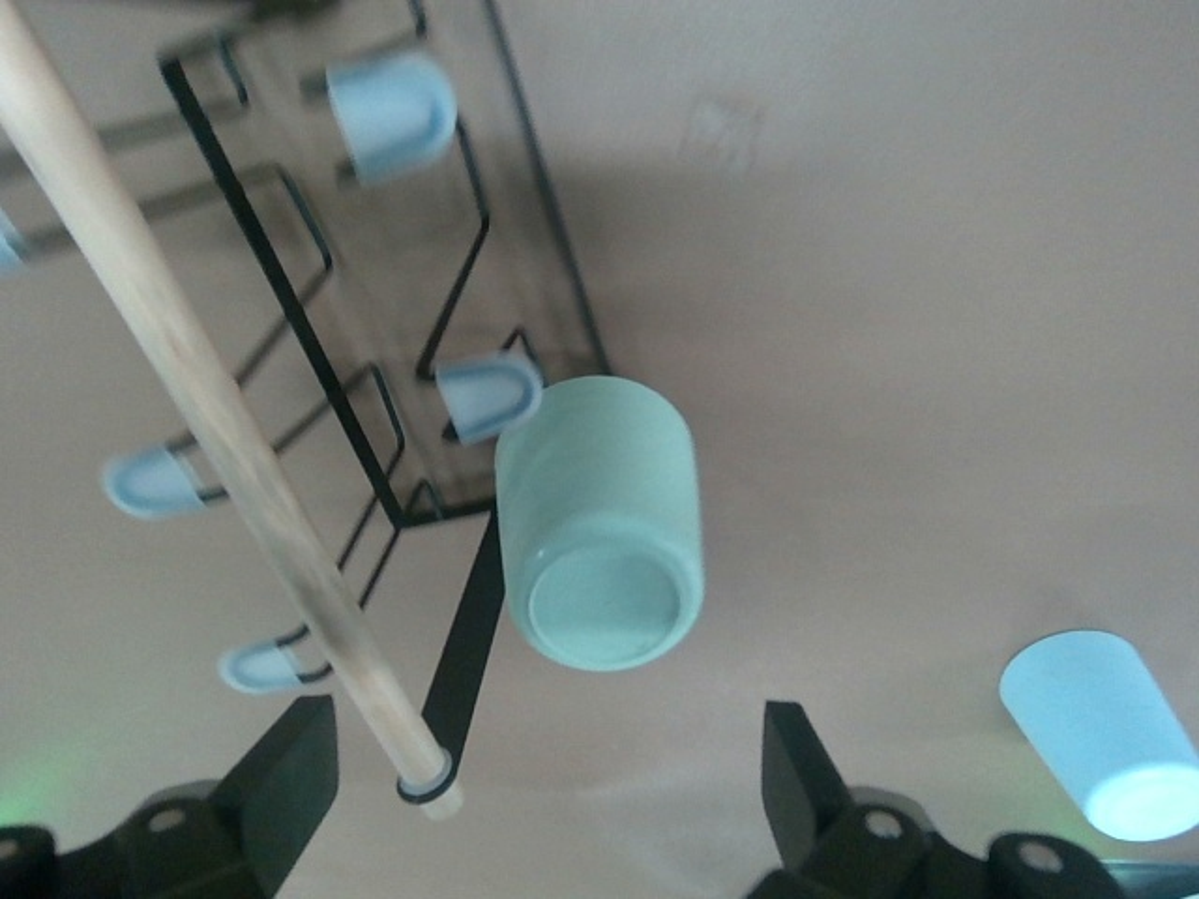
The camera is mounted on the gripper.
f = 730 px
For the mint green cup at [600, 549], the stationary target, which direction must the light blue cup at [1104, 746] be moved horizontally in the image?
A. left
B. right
A
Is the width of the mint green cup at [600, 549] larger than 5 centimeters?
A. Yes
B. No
A
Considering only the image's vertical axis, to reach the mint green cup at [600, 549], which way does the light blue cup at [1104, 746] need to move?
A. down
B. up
B
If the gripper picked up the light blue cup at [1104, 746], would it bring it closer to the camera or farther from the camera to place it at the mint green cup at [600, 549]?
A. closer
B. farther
A
